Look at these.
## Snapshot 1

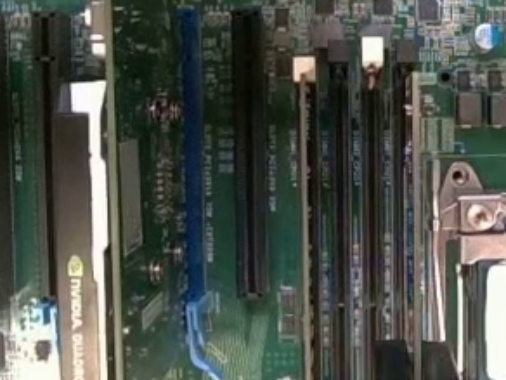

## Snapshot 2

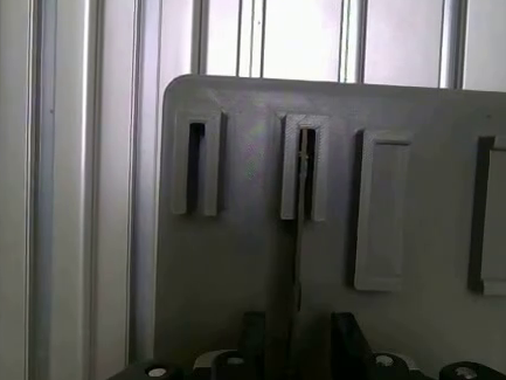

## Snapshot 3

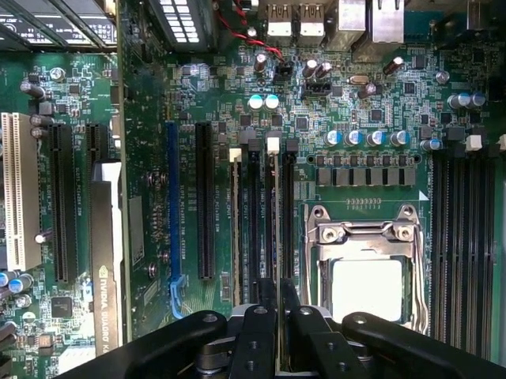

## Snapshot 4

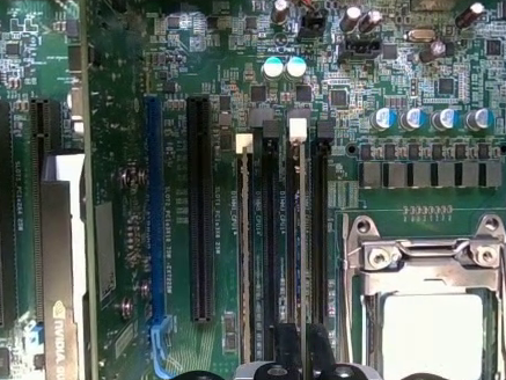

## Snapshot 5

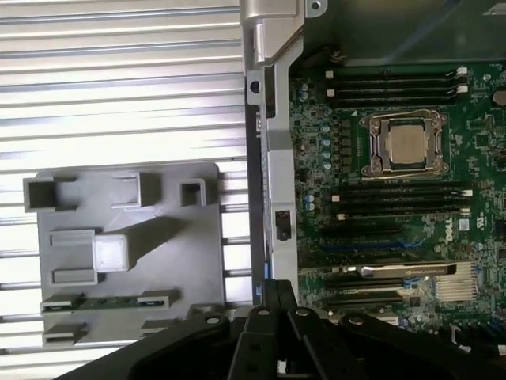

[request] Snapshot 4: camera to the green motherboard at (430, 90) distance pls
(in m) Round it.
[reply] It's 0.19 metres away.
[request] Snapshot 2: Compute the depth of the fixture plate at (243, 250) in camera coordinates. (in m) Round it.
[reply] Maybe 0.17 metres.
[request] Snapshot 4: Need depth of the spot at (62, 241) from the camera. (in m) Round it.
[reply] It's about 0.12 metres away.
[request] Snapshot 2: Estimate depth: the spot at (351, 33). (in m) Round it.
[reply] Roughly 0.18 metres from the viewpoint.
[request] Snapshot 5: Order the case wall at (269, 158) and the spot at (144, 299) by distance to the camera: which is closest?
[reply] Pretty sure it's the case wall at (269, 158).
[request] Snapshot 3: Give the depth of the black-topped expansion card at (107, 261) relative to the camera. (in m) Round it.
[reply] 0.12 metres from the camera.
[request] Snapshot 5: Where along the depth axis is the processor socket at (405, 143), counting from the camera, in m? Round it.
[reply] Looks like 0.35 metres.
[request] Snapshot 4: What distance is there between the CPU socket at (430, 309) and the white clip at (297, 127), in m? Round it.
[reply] Around 0.09 metres.
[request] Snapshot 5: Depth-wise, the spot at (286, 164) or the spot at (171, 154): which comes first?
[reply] Pretty sure it's the spot at (286, 164).
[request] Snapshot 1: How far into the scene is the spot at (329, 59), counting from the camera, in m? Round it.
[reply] Looks like 0.20 metres.
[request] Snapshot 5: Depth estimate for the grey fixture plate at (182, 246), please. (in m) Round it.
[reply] 0.37 metres from the camera.
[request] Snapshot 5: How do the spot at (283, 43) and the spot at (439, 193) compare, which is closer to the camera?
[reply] I'd say the spot at (283, 43).
